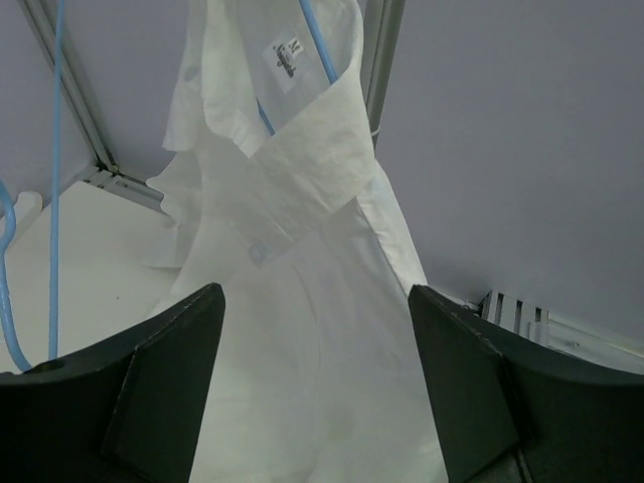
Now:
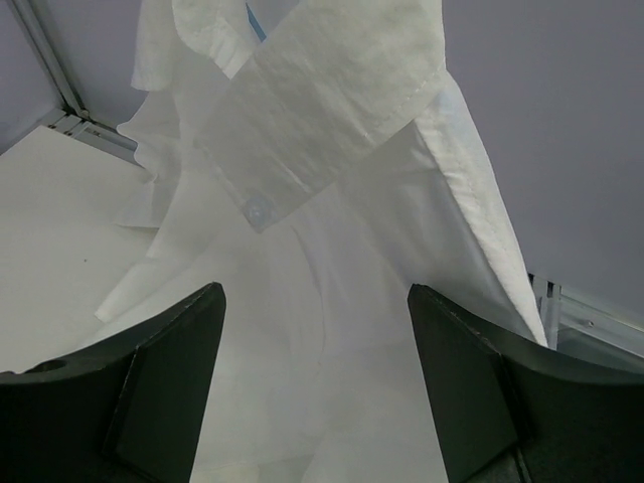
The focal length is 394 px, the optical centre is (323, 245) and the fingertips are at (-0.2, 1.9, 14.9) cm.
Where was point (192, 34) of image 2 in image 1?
[217, 123]
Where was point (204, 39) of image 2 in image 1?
[226, 126]
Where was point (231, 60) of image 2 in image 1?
[245, 140]
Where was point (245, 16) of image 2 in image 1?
[255, 109]
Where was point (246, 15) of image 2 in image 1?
[256, 108]
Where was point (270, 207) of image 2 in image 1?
[267, 250]
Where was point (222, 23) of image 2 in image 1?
[239, 114]
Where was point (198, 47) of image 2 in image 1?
[221, 132]
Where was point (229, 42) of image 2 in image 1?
[244, 128]
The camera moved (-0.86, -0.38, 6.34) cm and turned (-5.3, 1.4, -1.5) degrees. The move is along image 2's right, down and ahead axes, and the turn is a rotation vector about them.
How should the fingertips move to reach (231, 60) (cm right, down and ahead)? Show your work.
Same point in image 1: (245, 140)
Lens distortion: small
Corrected for the turn = (245, 140) rotated by (5.3, -1.4, 1.5) degrees = (236, 97)
Shift in y = 97 - 60 = 37 px
Pixels from centre = 97 - 245 = -148 px
Depth = (focal length * move down - pixels from centre * move ahead) / shift = (394 * (-0.38) - (-148) * 6.34) / 37 = (-149.72 - (-938.32)) / 37 = 788.6 / 37 = 21.3 cm
Right of the camera = (x - centre x) * depth / focal length = (231 - 323) * 21.3 / 394 = -5.0 cm
Down from the camera = (y - centre y) * depth / focal length = (60 - 245) * 21.3 / 394 = -10.0 cm
From the fingertips = (right, down, depth) - fingertips = (-5.0, -10.0, 21.3) - (-0.2, 1.9, 14.9) = (-4.8, -11.9, 6.4) cm
Would the fingertips close on that exact spot? no
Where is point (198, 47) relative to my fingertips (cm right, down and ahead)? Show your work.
Same point in image 1: (221, 132)
Lens distortion: small
Corrected for the turn = (221, 132) rotated by (5.3, -1.4, 1.5) degrees = (211, 88)
Shift in y = 88 - 47 = 41 px
Pixels from centre = 88 - 245 = -157 px
Depth = (focal length * move down - pixels from centre * move ahead) / shift = (394 * (-0.38) - (-157) * 6.34) / 41 = (-149.72 - (-995.38)) / 41 = 845.66 / 41 = 20.6 cm
Right of the camera: about -6.6 cm
Down from the camera: about -10.5 cm
From the fingertips = (right, down, depth) - fingertips = (-6.6, -10.5, 20.6) - (-0.2, 1.9, 14.9) = (-6.4, -12.4, 5.7) cm
Would the fingertips close on that exact spot? no
